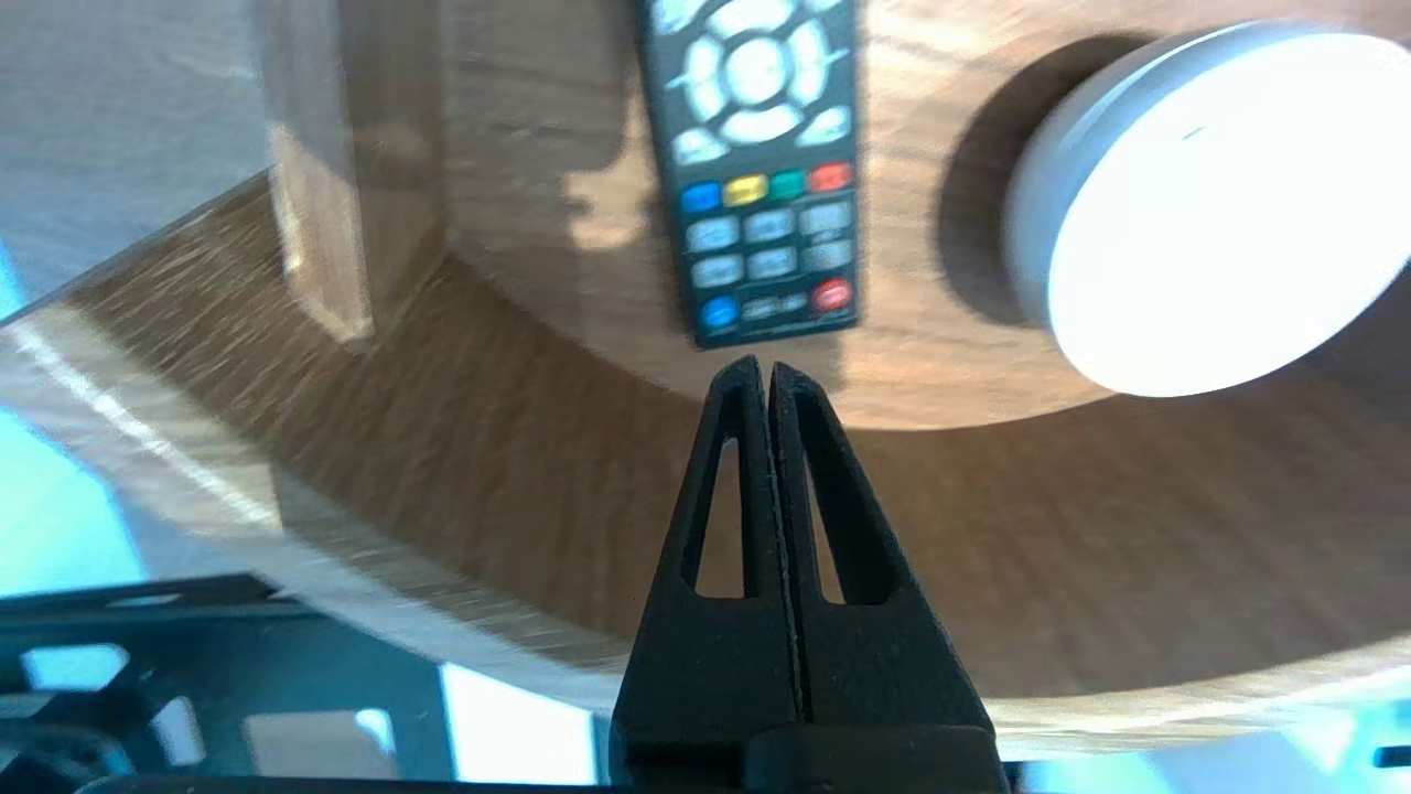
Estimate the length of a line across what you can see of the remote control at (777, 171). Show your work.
Real span ≈ 4.7 cm
Opposite edges: (661, 173), (857, 171)
Span in pixels = √((857 - 661)² + (173 - 171)²) = 196 px
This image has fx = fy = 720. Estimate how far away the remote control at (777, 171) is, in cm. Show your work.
Distance from the camera = focal length × real span / span in pixels = 720 × 4.7 / 196 = 17.3 cm
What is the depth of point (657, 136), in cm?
16.9
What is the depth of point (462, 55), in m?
0.17
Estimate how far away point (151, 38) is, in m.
0.59
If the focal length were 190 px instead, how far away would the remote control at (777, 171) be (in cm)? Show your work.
Distance from the camera = focal length × real span / span in pixels = 190 × 4.7 / 196 = 4.6 cm
